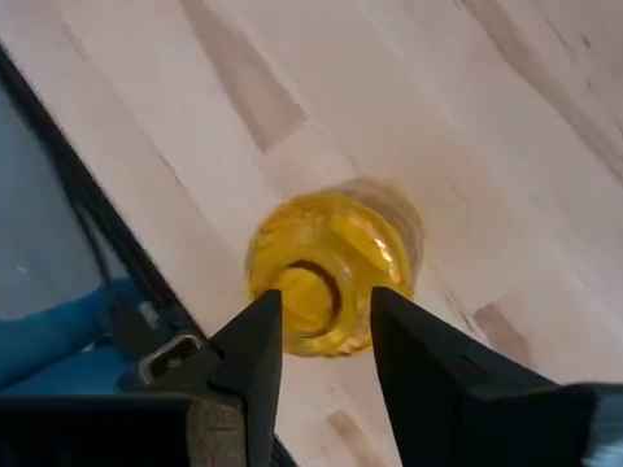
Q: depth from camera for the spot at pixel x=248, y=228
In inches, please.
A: 9.3 in
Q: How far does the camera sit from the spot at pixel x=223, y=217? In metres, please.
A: 0.239 m
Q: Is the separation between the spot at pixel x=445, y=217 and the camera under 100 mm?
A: no
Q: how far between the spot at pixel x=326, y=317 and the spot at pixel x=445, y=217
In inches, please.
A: 4.1 in
